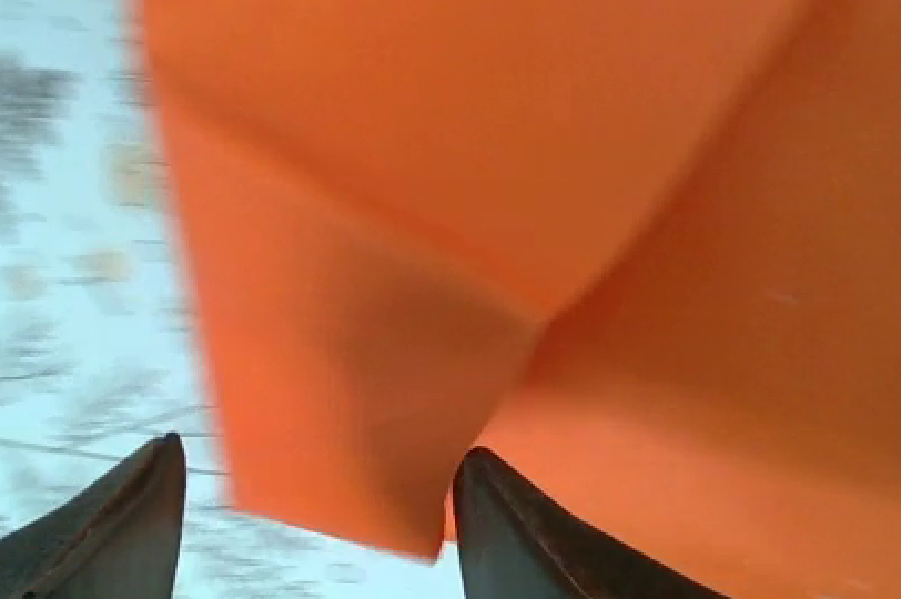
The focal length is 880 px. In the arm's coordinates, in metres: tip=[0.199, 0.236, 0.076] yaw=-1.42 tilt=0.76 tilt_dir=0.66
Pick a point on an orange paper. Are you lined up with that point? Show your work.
Orange paper: pixel (402, 27)
Going straight down, the gripper lands at: (379, 418)
Error right in the picture ≈ -0.005 m, after correcting for the viewing angle (in raw pixels, the point is right of the landing spot)
Error up in the picture ≈ 0.078 m
Picture right, in the arm's axes = (cos(yaw), sin(yaw)) = (cos(-1.42), sin(-1.42)) = (0.150, -0.989)
Picture up, in the arm's axes = (-sin(yaw), cos(yaw)) = (0.989, 0.150)
Move = error right · picture right + error up · picture up = -0.005 · (0.150, -0.989) + 0.078 · (0.989, 0.150) = (0.076, 0.017) m
Target = tip + move = (0.199, 0.236) + (0.076, 0.017) = (0.275, 0.253) m
Length of the move = √(0.076² + 0.017²) = 0.078 m
Lined up (within 0.02 m)? 0.078 ≥ 0.02, so no
